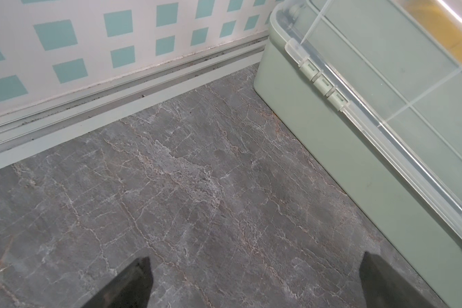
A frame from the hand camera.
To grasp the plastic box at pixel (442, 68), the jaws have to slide right.
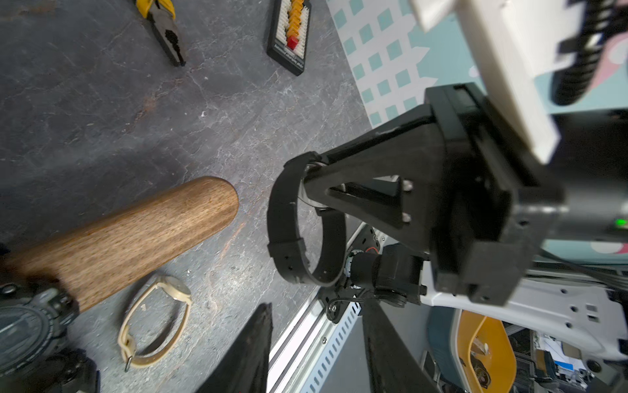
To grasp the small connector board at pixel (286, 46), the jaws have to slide left.
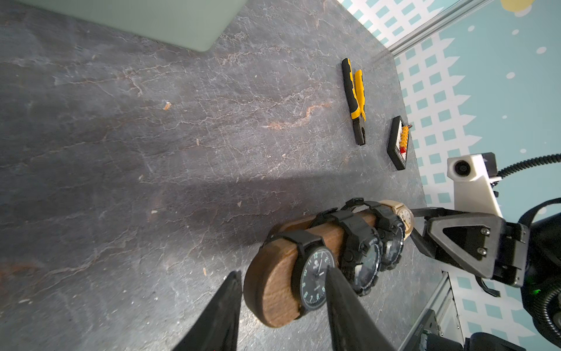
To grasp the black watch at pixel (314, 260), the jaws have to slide right.
